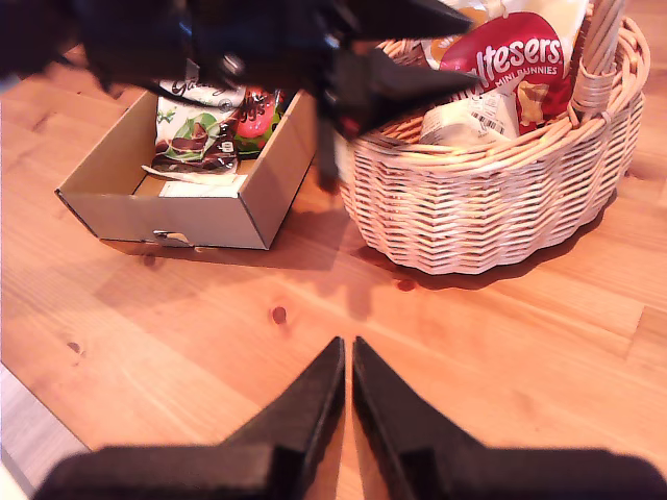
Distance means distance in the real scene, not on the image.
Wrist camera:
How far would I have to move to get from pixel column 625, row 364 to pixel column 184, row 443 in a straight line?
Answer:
~0.285 metres
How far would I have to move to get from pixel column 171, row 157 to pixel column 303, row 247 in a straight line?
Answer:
~0.208 metres
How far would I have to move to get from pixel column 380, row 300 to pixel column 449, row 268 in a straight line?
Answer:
~0.060 metres
